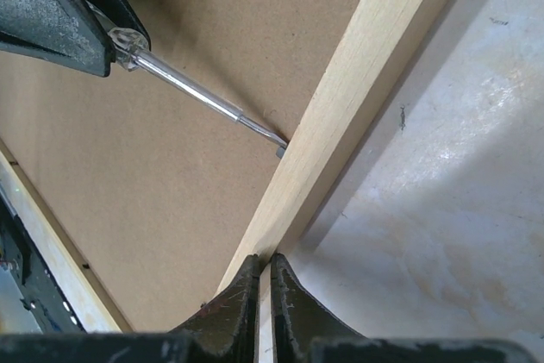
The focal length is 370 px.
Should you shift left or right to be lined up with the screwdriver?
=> left
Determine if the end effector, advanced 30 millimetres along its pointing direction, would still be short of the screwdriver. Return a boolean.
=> true
